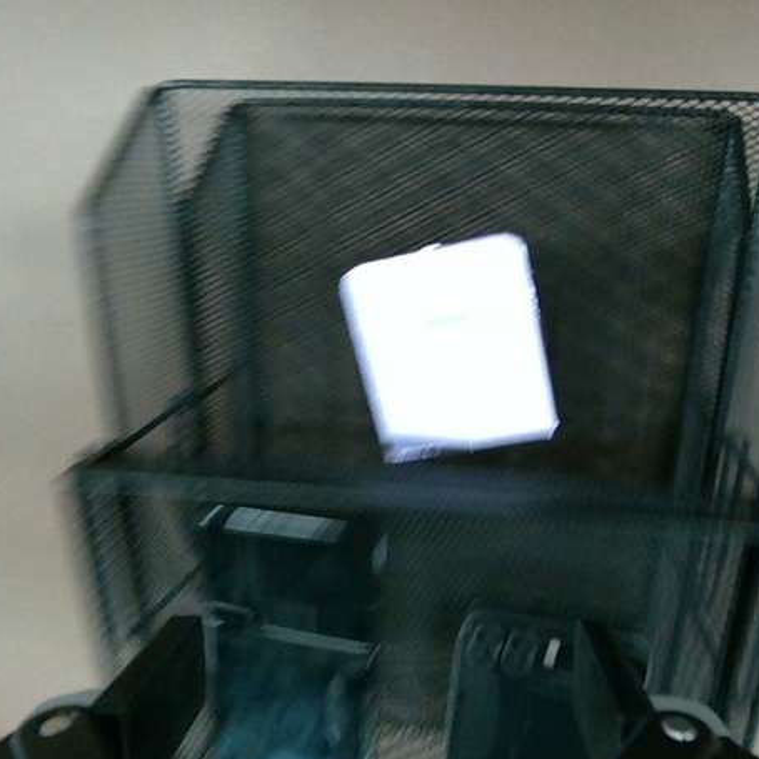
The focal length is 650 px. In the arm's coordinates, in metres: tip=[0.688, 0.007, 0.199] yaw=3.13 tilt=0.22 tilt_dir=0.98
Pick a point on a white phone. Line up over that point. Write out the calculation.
White phone: pixel (447, 344)
Going straight down, the gripper lands at: (446, 448)
Offset right in the image ≈ 0.000 m
Offset up in the image ≈ 0.048 m
Image right, in the arm's axes = (cos(yaw), sin(yaw)) = (cos(3.13), sin(3.13)) = (-1.000, 0.012)
Image up, in the arm's axes = (-sin(yaw), cos(yaw)) = (-0.012, -1.000)
Move = offset right × image right + offset up × image up = 0.000 × (-1.000, 0.012) + 0.048 × (-0.012, -1.000) = (-0.001, -0.048) m
Target = tip + move = (0.688, 0.007) + (-0.001, -0.048) = (0.687, -0.041) m
Distance to move = √((-0.001)² + (-0.048)²) = 0.048 m
Lined up before the move (within 0.02 m)? 0.048 ≥ 0.02, so no
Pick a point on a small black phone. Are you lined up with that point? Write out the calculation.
Small black phone: pixel (527, 694)
Going straight down, the gripper lands at: (446, 448)
Offset right in the image ≈ 0.038 m
Offset up in the image ≈ -0.076 m
Image right, in the arm's axes = (cos(yaw), sin(yaw)) = (cos(3.13), sin(3.13)) = (-1.000, 0.012)
Image up, in the arm's axes = (-sin(yaw), cos(yaw)) = (-0.012, -1.000)
Move = offset right × image right + offset up × image up = 0.038 × (-1.000, 0.012) + (-0.076) × (-0.012, -1.000) = (-0.037, 0.076) m
Target = tip + move = (0.688, 0.007) + (-0.037, 0.076) = (0.651, 0.083) m
Distance to move = √((-0.037)² + 0.076²) = 0.085 m
Lined up (within 0.02 m)? 0.085 ≥ 0.02, so no
